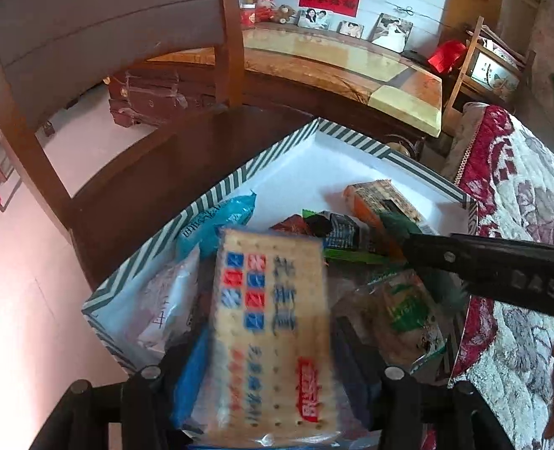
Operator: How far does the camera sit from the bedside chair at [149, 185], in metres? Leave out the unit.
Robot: 0.26
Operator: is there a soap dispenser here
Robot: No.
